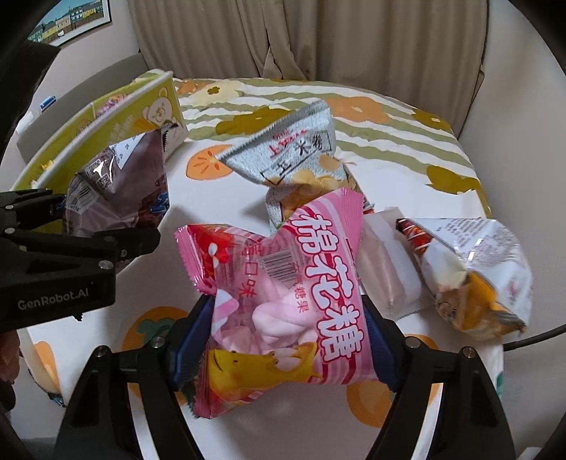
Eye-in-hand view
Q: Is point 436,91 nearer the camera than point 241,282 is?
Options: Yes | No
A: No
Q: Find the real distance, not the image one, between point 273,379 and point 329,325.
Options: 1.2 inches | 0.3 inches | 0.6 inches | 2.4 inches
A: 1.2 inches
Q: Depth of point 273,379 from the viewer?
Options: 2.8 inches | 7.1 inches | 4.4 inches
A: 2.8 inches
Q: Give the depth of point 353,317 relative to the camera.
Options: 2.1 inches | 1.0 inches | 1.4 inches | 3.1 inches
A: 3.1 inches
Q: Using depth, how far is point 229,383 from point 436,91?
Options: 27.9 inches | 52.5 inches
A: 52.5 inches
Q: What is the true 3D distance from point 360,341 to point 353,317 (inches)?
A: 0.4 inches
